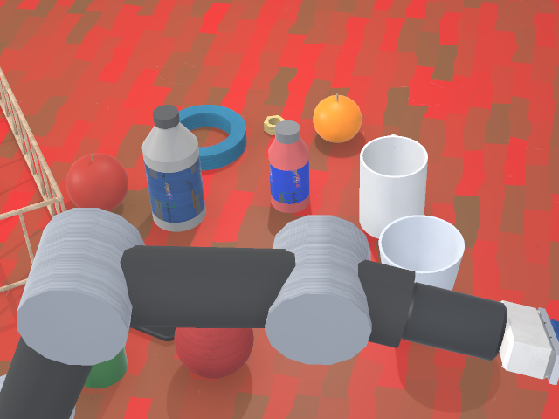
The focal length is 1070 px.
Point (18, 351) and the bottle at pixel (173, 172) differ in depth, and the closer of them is point (18, 351).
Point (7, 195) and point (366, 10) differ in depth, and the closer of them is point (7, 195).
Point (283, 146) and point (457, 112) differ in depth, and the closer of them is point (283, 146).
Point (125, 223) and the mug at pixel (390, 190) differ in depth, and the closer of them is point (125, 223).
